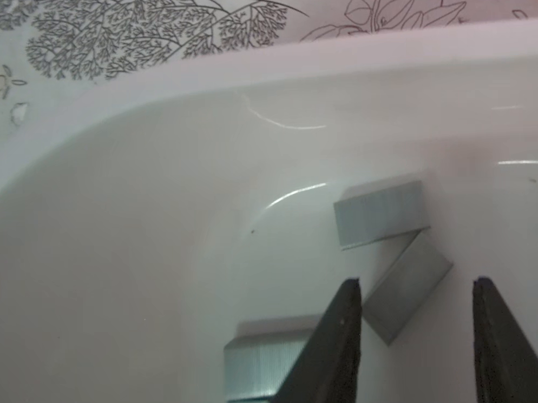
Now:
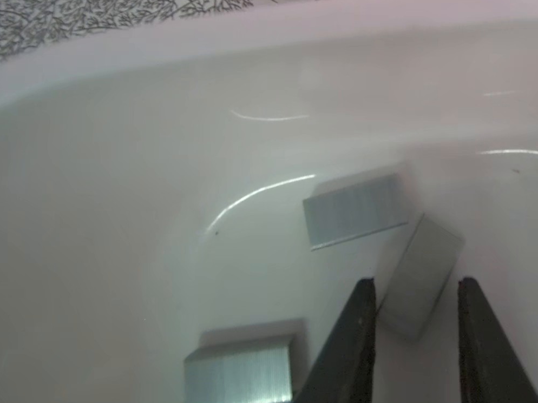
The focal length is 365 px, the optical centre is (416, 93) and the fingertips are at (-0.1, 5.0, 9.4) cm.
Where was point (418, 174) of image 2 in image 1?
[441, 181]
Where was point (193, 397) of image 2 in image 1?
[232, 382]
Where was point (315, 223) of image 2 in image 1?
[344, 225]
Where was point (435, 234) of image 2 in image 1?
[455, 237]
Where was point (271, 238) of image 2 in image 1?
[304, 238]
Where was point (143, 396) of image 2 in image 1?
[187, 379]
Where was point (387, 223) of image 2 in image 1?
[412, 227]
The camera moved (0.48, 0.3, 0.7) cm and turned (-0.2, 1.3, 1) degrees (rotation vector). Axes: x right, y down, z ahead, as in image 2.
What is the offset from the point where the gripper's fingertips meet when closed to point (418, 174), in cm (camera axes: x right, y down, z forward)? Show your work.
Same point in image 1: (441, 181)
Lens distortion: small
Without the rotation = (441, 181) rotated by (0.2, -1.3, -1) degrees = (434, 179)
Parallax in x = 434 - 418 = 16 px
Pixels from centre = 434 - 416 = 18 px
Depth = (focal length * move right - pixels from centre * move ahead) / parallax = (365 * 0.48 - 18 * 0.7) / 16 = (175.2 - 12.6) / 16 = 162.6 / 16 = 10.2 cm
Right of the camera = (x - centre x) * depth / focal length = (418 - 416) * 10.2 / 365 = 0.1 cm
Down from the camera = (y - centre y) * depth / focal length = (174 - 93) * 10.2 / 365 = 2.3 cm
From the fingertips = (right, down, depth) - fingertips = (0.1, 2.3, 10.2) - (-0.1, 5.0, 9.4) = (0.2, -2.7, 0.8) cm
If I closed now, would that point be between the fingertips? no
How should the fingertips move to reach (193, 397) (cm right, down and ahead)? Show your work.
Same point in image 1: (232, 382)
Lens distortion: small
Without the rotation = (232, 382) rotated by (0.2, -1.3, -1) degrees = (227, 387)
Parallax in x = 227 - 193 = 34 px
Pixels from centre = 227 - 416 = -189 px
Depth = (focal length * move right - pixels from centre * move ahead) / parallax = (365 * 0.48 - (-189) * 0.7) / 34 = (175.2 - (-132.3)) / 34 = 307.5 / 34 = 9.0 cm
Right of the camera ~ -5.5 cm
Down from the camera ~ 7.1 cm
From the fingertips = (right, down, depth) - fingertips = (-5.5, 7.1, 9.0) - (-0.1, 5.0, 9.4) = (-5.4, 2.1, -0.4) cm
If I closed now, would that point be between the fingertips? no
